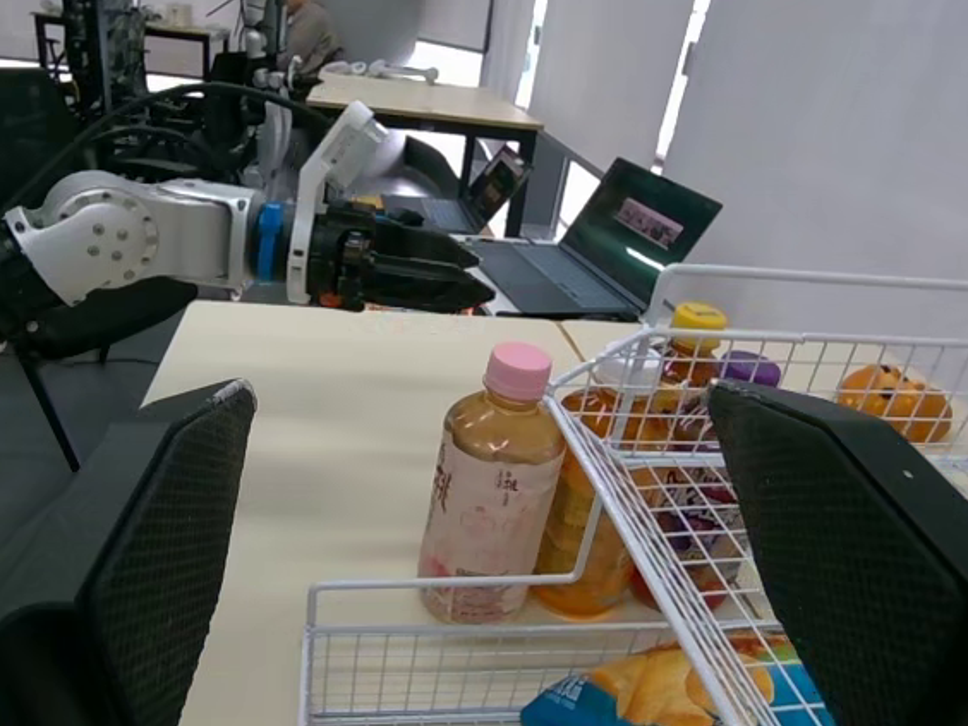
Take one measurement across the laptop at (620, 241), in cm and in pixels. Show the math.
Real size ≈ 38.8 cm
Edges: (511, 301), (705, 196)
Apparent size = √((705 − 511)² + (301 − 196)²) = 221 px
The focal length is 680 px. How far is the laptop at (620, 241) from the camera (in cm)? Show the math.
Depth = focal length × real size ÷ apparent size = 680 × 38.8 ÷ 221 = 119.4 cm
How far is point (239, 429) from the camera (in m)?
0.096
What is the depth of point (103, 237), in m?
0.363
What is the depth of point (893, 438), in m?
0.073
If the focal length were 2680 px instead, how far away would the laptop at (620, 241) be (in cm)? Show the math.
Depth = focal length × real size ÷ apparent size = 2680 × 38.8 ÷ 221 = 470.5 cm
